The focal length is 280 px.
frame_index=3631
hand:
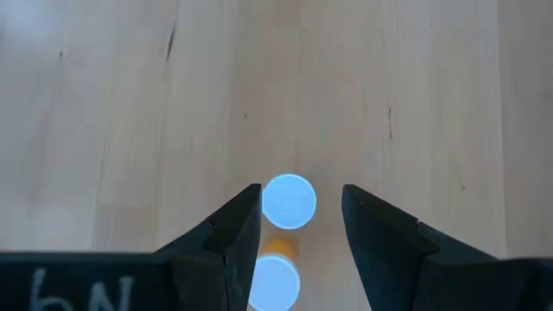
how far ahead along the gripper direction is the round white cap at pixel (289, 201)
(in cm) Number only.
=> 1.6
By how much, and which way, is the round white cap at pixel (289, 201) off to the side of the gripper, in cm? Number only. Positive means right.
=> -0.4
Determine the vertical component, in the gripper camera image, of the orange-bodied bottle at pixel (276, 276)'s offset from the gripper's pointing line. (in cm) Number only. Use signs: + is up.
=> -4.0
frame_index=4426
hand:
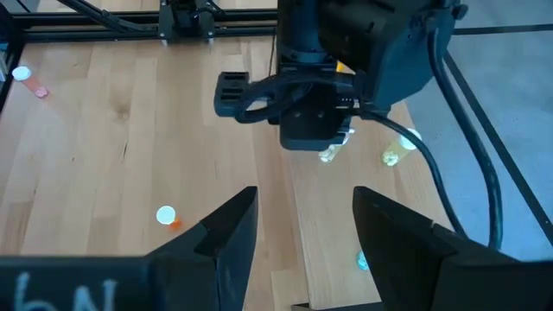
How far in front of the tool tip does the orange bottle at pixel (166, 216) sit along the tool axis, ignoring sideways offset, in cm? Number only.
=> 25.3
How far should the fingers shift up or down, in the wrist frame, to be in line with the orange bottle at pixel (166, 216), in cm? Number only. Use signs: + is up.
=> -17.6
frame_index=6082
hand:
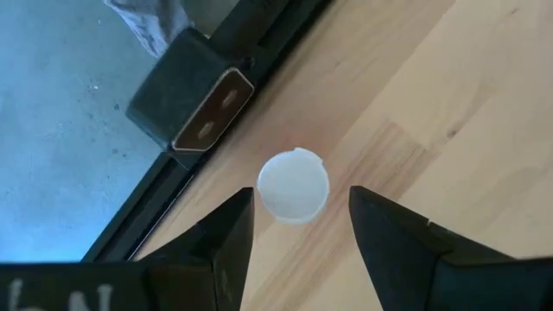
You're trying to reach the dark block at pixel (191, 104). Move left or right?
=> left
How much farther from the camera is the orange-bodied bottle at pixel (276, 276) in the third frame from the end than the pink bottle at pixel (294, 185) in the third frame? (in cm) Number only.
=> 2.3
